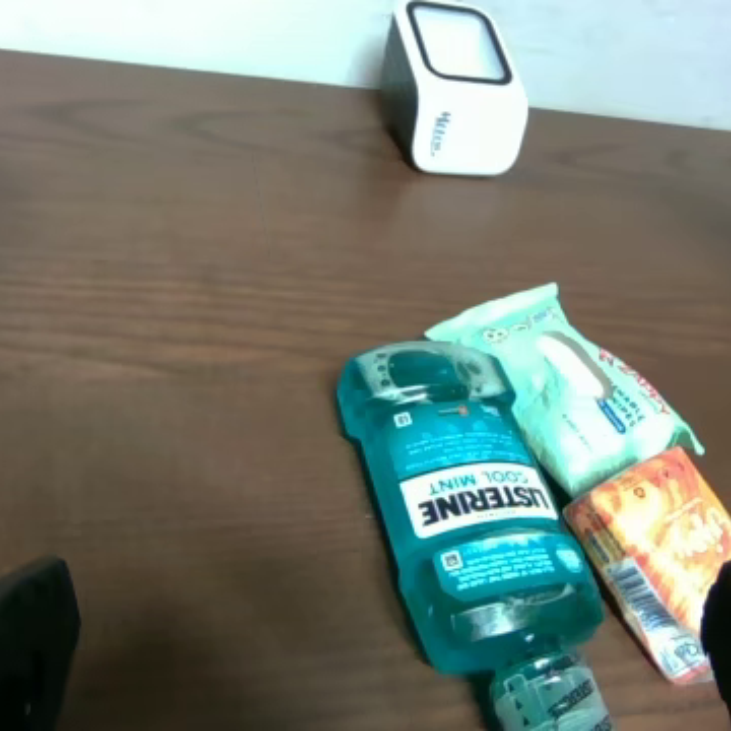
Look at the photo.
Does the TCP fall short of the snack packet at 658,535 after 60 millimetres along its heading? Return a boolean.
true
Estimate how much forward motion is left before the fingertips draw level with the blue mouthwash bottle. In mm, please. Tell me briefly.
About 89 millimetres.
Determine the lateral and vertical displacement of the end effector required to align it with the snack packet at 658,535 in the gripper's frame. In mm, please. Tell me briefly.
Shift 99 millimetres right and 87 millimetres down.
